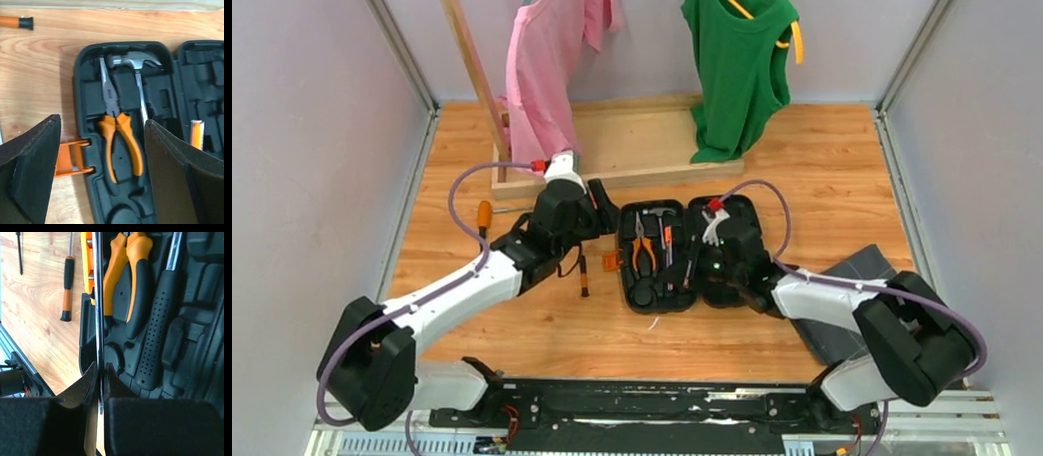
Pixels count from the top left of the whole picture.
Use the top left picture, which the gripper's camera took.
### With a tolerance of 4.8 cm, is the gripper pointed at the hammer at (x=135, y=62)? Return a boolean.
False

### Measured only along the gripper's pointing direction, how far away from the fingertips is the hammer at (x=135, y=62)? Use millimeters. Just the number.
143

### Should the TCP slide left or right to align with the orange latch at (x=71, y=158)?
left

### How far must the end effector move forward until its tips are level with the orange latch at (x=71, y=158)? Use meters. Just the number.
0.034

